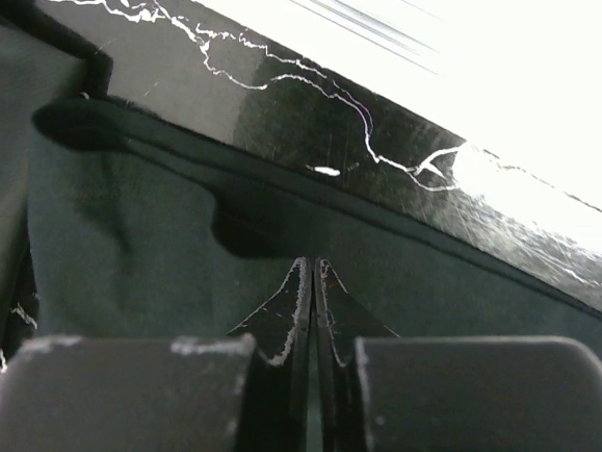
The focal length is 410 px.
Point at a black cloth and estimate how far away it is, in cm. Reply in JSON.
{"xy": [163, 230], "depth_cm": 18.4}
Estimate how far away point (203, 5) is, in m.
0.159
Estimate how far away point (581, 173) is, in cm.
14.8
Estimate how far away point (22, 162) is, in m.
0.184
